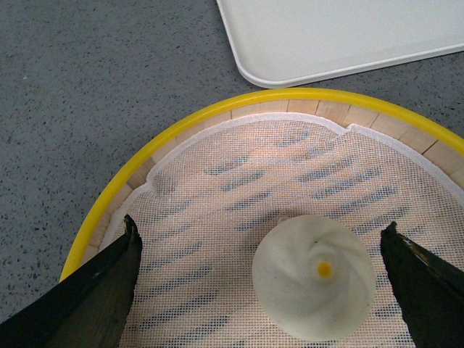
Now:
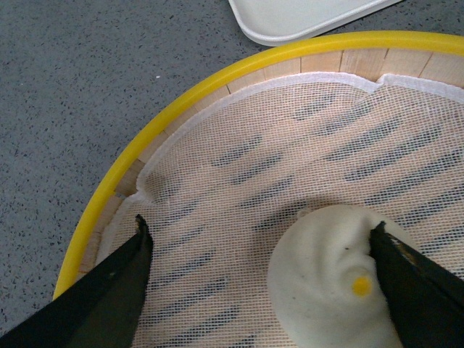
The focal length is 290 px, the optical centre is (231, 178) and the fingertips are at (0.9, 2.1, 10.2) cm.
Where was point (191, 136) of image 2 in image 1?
[198, 147]
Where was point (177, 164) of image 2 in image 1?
[182, 169]
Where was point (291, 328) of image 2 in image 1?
[270, 301]
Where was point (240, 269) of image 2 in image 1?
[226, 261]
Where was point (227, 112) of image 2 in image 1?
[229, 133]
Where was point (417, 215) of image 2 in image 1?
[365, 227]
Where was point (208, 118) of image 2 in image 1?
[214, 135]
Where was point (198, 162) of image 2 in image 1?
[200, 170]
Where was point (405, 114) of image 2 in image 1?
[364, 156]
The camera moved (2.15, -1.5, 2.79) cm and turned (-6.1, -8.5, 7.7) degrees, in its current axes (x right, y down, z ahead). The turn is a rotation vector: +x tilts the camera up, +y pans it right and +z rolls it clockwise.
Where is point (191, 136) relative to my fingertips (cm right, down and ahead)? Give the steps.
In image 1: (198, 147)
Lens distortion: small
Without the rotation = (198, 147) rotated by (6.1, 8.5, -7.7) degrees = (235, 118)
Parallax in x = 235 - 191 = 44 px
Pixels from centre = 235 - 231 = 4 px
Depth = (focal length × move right - pixels from centre × move ahead) / parallax = (290 × 2.15 - 4 × 2.79) / 44 = (623.5 - 11.16) / 44 = 612.34 / 44 = 13.9 cm
Right of the camera = (x - centre x) × depth / focal length = (191 - 231) × 13.9 / 290 = -1.9 cm
Down from the camera = (y - centre y) × depth / focal length = (136 - 178) × 13.9 / 290 = -2.0 cm
From the fingertips = (right, down, depth) - fingertips = (-1.9, -2.0, 13.9) - (0.9, 2.1, 10.2) = (-2.8, -4.1, 3.7) cm
Would closing now pinch that exact spot? no
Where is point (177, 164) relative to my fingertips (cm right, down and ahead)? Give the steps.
In image 1: (182, 169)
Lens distortion: small
Without the rotation = (182, 169) rotated by (6.1, 8.5, -7.7) degrees = (222, 142)
Parallax in x = 222 - 177 = 45 px
Pixels from centre = 222 - 231 = -9 px
Depth = (focal length × move right - pixels from centre × move ahead) / parallax = (290 × 2.15 - (-9) × 2.79) / 45 = (623.5 - (-25.11)) / 45 = 648.61 / 45 = 14.4 cm
Right of the camera = (x - centre x) × depth / focal length = (177 - 231) × 14.4 / 290 = -2.7 cm
Down from the camera = (y - centre y) × depth / focal length = (164 - 178) × 14.4 / 290 = -0.7 cm
From the fingertips = (right, down, depth) - fingertips = (-2.7, -0.7, 14.4) - (0.9, 2.1, 10.2) = (-3.6, -2.8, 4.2) cm
Would closing now pinch that exact spot? no
